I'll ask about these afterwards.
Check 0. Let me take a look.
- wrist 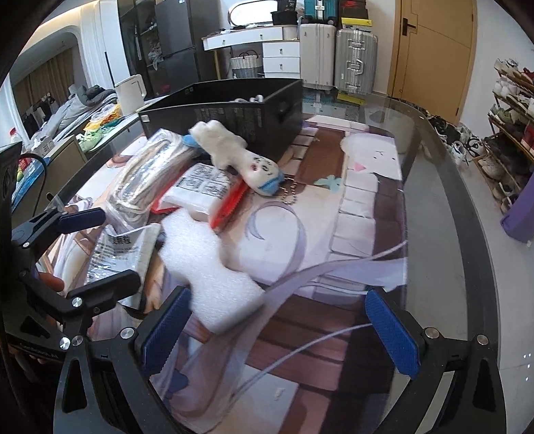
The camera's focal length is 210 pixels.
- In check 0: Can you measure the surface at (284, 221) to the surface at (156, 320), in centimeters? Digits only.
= 11.5
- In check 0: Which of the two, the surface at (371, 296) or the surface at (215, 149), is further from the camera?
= surface at (215, 149)
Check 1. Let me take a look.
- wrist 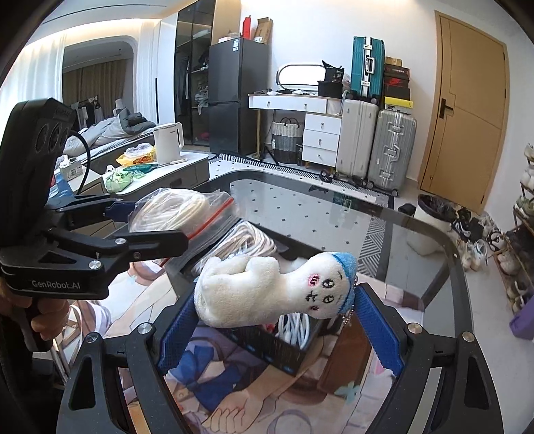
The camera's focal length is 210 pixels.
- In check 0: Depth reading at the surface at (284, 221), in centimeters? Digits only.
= 16.2
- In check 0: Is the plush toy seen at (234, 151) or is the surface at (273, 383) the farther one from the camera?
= plush toy seen at (234, 151)
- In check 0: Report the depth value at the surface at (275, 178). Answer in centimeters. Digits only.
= 17.3
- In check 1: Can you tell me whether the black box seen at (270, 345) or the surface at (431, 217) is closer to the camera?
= black box seen at (270, 345)
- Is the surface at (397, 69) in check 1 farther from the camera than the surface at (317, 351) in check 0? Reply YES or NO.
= YES
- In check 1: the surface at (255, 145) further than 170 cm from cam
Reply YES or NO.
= YES
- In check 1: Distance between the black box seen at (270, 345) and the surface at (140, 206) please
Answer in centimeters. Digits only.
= 16.9
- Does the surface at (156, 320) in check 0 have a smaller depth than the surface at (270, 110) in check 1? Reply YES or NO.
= YES
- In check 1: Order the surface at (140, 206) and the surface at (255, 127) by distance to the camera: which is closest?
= surface at (140, 206)
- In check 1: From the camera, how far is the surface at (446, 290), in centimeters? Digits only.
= 24.5
